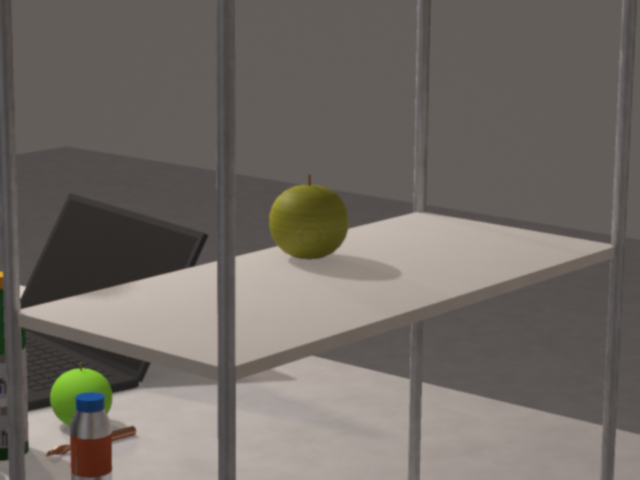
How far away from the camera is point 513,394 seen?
14.566 feet

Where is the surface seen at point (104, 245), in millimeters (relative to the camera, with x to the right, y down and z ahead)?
(-289, 7, 2312)

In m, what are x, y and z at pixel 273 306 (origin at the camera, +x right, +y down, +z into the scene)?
(-0.036, 0.051, 1.320)

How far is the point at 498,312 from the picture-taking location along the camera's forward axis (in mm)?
5237

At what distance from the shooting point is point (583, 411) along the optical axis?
169.64 inches

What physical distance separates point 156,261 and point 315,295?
888 mm

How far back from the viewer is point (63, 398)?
1972 mm

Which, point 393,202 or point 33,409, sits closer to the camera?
point 33,409

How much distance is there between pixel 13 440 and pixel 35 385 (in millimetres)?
811

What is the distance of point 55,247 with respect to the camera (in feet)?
7.845

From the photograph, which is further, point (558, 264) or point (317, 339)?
point (558, 264)

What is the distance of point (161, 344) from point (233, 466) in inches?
4.17

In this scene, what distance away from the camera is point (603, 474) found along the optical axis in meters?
1.580

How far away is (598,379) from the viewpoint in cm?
457.4

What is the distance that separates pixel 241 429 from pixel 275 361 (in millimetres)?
817

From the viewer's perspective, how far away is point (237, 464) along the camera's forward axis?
1885mm

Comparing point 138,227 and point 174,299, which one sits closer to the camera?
point 174,299
